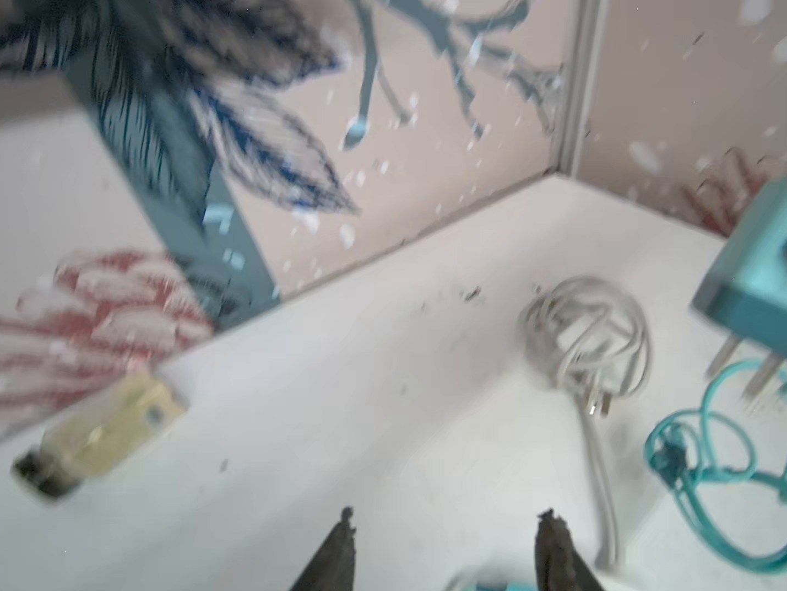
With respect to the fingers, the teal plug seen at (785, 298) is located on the right.
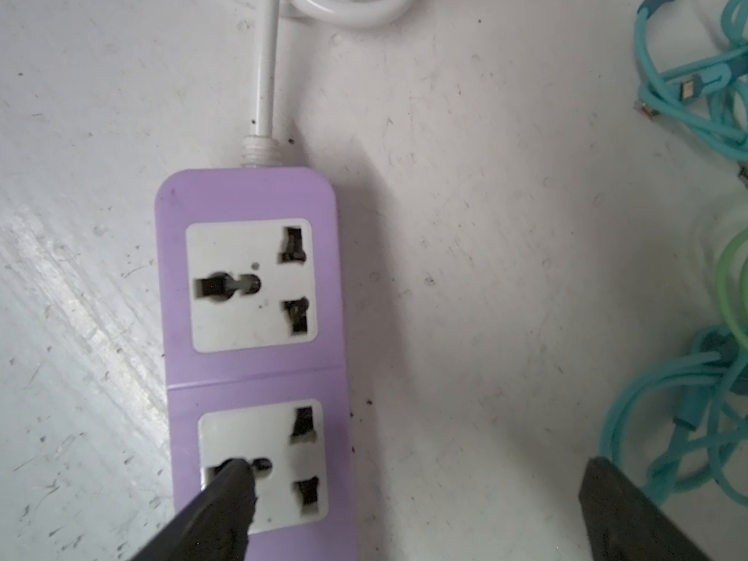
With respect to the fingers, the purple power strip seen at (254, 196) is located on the left.
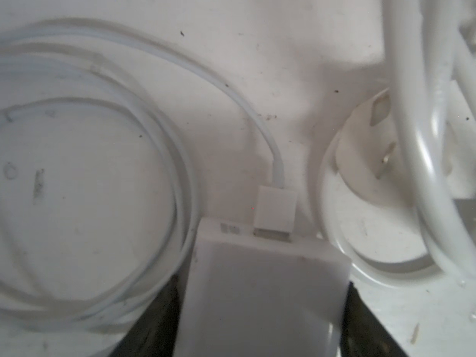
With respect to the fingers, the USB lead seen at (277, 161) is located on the right.
